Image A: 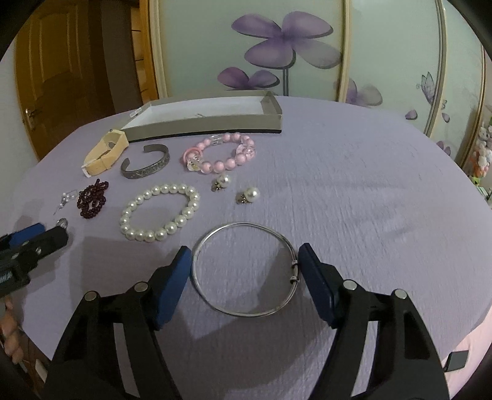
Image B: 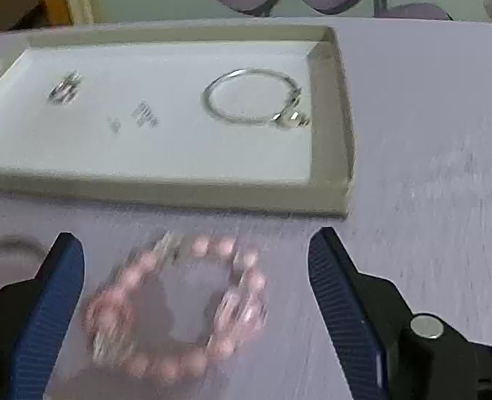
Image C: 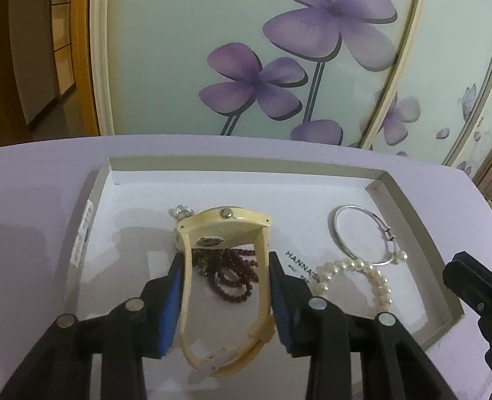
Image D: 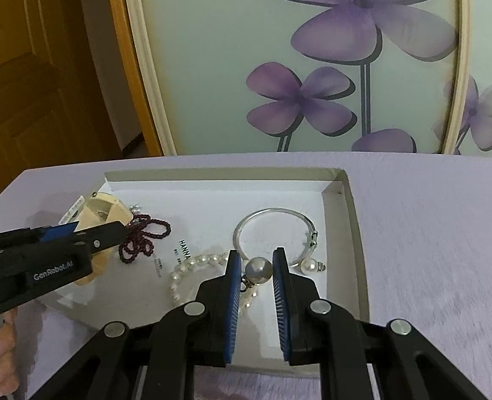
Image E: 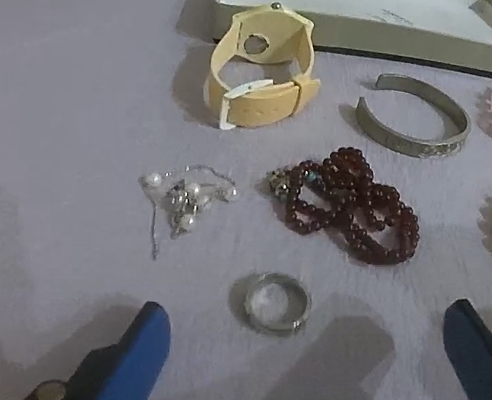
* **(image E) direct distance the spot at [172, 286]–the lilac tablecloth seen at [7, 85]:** 18 cm
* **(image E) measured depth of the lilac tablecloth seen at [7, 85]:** 22 cm
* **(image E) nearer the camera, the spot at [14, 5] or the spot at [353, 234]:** the spot at [353, 234]
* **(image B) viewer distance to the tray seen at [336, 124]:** 30 cm
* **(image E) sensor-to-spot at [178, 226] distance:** 15 cm
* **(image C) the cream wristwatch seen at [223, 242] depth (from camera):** 12 cm
